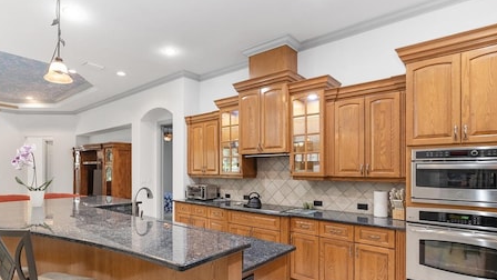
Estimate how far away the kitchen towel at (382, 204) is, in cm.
306.2
